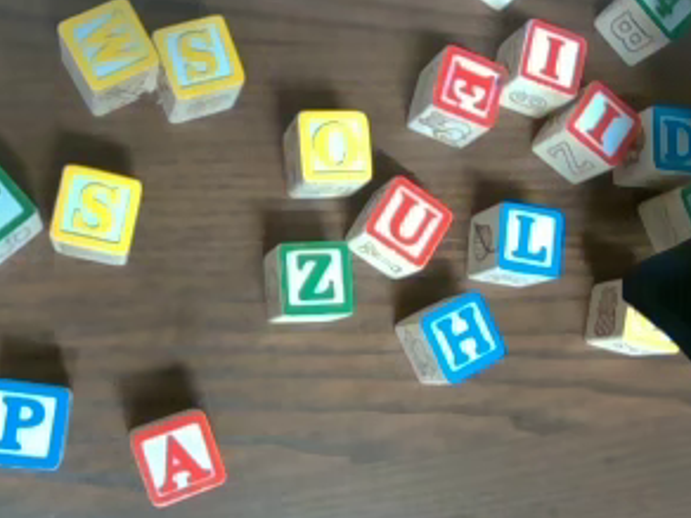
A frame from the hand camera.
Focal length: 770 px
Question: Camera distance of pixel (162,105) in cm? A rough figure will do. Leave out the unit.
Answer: 33

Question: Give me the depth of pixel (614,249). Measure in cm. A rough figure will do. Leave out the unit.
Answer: 39

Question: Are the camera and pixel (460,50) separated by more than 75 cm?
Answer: No.

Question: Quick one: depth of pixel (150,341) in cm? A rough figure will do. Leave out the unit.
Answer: 32

